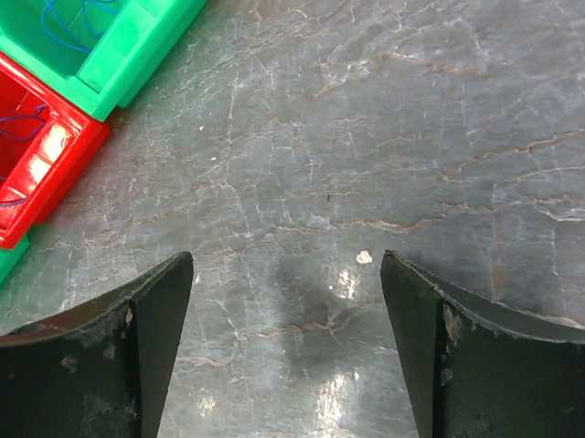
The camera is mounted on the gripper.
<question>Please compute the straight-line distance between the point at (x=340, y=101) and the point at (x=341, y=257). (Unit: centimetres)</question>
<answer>8.2 cm</answer>
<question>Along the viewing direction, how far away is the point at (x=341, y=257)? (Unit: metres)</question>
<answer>0.169 m</answer>
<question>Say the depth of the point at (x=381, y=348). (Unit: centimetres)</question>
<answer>15.2 cm</answer>
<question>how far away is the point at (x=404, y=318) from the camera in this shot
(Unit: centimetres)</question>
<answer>12.3 cm</answer>
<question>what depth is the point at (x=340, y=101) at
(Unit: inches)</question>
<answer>7.3 in</answer>
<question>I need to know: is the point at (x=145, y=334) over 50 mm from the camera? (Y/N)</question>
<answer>Y</answer>
